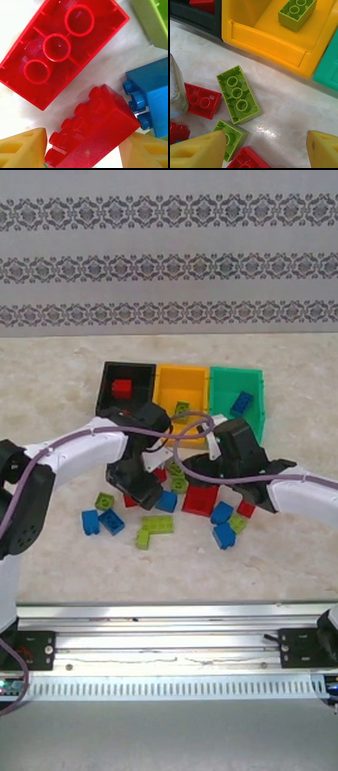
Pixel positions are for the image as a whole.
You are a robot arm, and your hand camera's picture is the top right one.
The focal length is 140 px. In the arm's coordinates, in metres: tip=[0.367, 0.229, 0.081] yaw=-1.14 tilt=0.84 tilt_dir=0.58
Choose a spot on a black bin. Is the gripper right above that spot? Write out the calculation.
Black bin: pixel (192, 17)
Where the gripper would land: (276, 138)
Gap right in the picture ≈ -0.105 m
Gap up in the picture ≈ 0.155 m
Picture right, in the arm's axes = (cos(yaw), sin(yaw)) = (cos(-1.14), sin(-1.14)) = (0.418, -0.909)
Picture up, in the arm's axes = (-sin(yaw), cos(yaw)) = (0.909, 0.418)
Move = gap right × picture right + gap up × picture up = -0.105 × (0.418, -0.909) + 0.155 × (0.909, 0.418) = (0.097, 0.160) m
Target = tip + move = (0.367, 0.229) + (0.097, 0.160) = (0.464, 0.389) m
Length of the move = √(0.097² + 0.160²) = 0.187 m
Lined up (within 0.02 m)? 0.187 ≥ 0.02, so no
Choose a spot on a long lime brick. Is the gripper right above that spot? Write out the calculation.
Long lime brick: pixel (237, 94)
Where the gripper would land: (276, 138)
Gap right in the picture ≈ -0.043 m
Gap up in the picture ≈ 0.050 m
Picture right, in the arm's axes = (cos(yaw), sin(yaw)) = (cos(-1.14), sin(-1.14)) = (0.418, -0.909)
Picture up, in the arm's axes = (-sin(yaw), cos(yaw)) = (0.909, 0.418)
Move = gap right × picture right + gap up × picture up = -0.043 × (0.418, -0.909) + 0.050 × (0.909, 0.418) = (0.027, 0.060) m
Target = tip + move = (0.367, 0.229) + (0.027, 0.060) = (0.394, 0.289) m
Length of the move = √(0.027² + 0.060²) = 0.066 m
Lined up (within 0.02 m)? 0.066 ≥ 0.02, so no
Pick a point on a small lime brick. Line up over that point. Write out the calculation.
Small lime brick: pixel (232, 138)
Where the gripper would land: (276, 138)
Gap right in the picture ≈ -0.044 m
Gap up in the picture ≈ 0.000 m
Picture right, in the arm's axes = (cos(yaw), sin(yaw)) = (cos(-1.14), sin(-1.14)) = (0.418, -0.909)
Picture up, in the arm's axes = (-sin(yaw), cos(yaw)) = (0.909, 0.418)
Move = gap right × picture right + gap up × picture up = -0.044 × (0.418, -0.909) + 0.000 × (0.909, 0.418) = (-0.018, 0.040) m
Target = tip + move = (0.367, 0.229) + (-0.018, 0.040) = (0.349, 0.269) m
Length of the move = √((-0.018)² + 0.040²) = 0.044 m
Lined up to begin with (within 0.02 m)? 0.044 ≥ 0.02, so no
